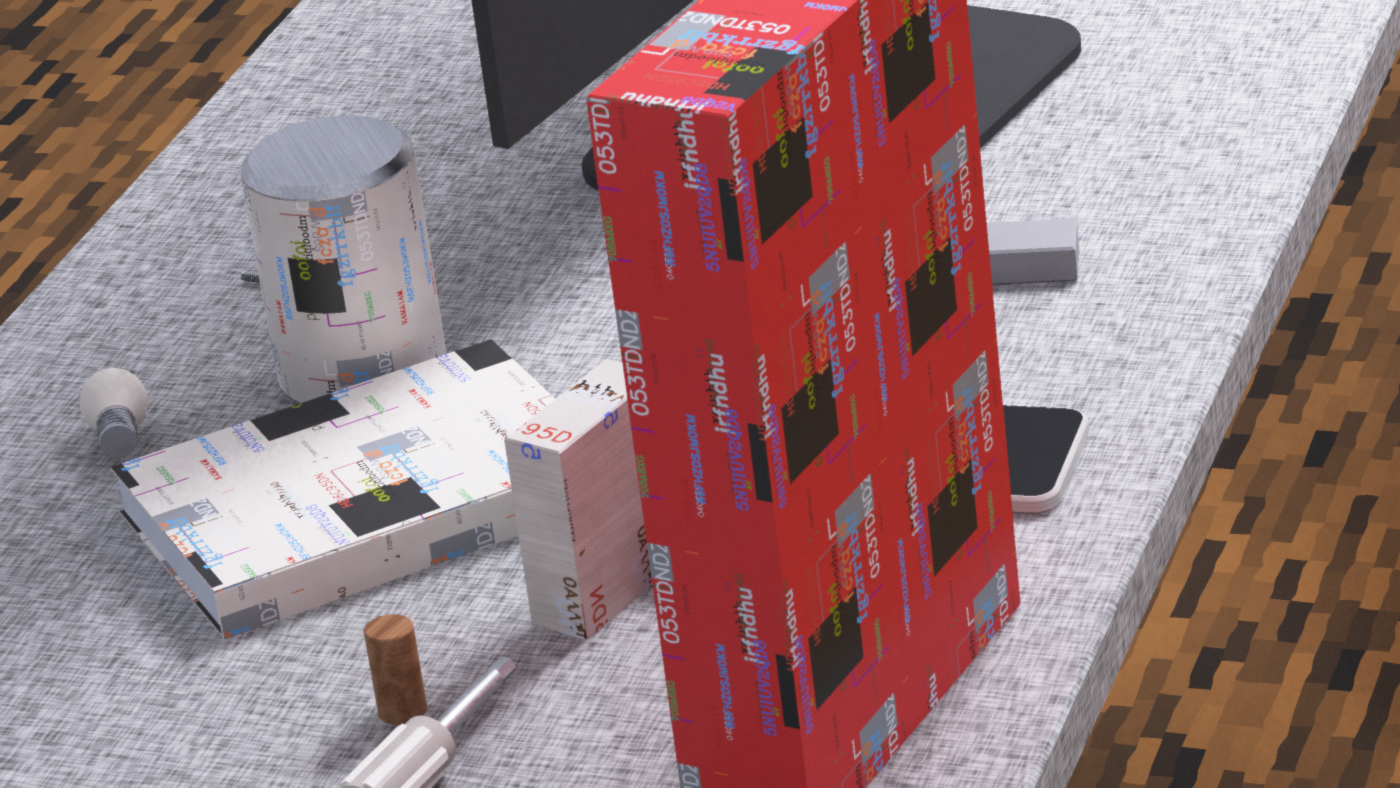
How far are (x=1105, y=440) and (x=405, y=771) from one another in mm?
353

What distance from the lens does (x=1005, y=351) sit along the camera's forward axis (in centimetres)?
190.3

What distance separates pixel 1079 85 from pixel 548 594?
500 millimetres

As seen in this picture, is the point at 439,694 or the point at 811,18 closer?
the point at 811,18

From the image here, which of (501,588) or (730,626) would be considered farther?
(501,588)

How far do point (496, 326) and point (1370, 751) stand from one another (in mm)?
1391

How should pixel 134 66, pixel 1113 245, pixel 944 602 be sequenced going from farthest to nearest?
pixel 134 66 > pixel 1113 245 > pixel 944 602

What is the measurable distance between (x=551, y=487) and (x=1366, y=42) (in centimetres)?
59.3

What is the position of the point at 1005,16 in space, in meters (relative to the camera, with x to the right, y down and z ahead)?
(0.148, -0.183, 2.170)

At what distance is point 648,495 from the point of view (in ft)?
5.110

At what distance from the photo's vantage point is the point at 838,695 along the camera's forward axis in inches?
62.95

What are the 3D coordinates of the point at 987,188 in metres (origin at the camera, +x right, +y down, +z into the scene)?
(0.131, -0.094, 2.036)

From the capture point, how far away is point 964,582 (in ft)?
5.506

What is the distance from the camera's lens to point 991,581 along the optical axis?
1.700 m

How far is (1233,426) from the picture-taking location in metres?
3.626

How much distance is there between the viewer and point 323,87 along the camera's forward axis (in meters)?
2.209

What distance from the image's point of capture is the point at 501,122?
1867 millimetres
